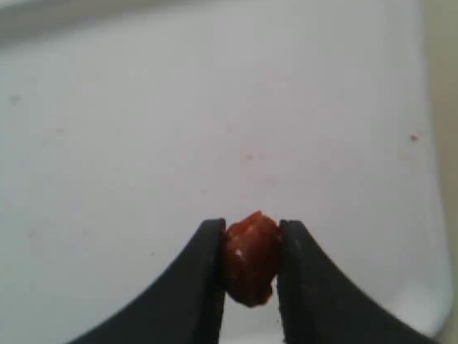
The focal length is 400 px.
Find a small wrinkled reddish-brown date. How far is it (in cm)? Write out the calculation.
Pixel: (253, 240)
Edges: (248, 306), (254, 213)
Size in the image = sqrt((254 - 248)**2 + (306 - 213)**2) = 93 px
Actual size ~ 2.5 cm
Distance = focal length * actual size / size in the image = 400 * 2.5 / 93 = 10.8 cm
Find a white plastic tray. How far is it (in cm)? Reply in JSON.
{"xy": [166, 99], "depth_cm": 17.7}
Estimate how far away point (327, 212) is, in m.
0.182
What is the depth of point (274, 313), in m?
0.192
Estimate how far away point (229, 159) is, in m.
0.180
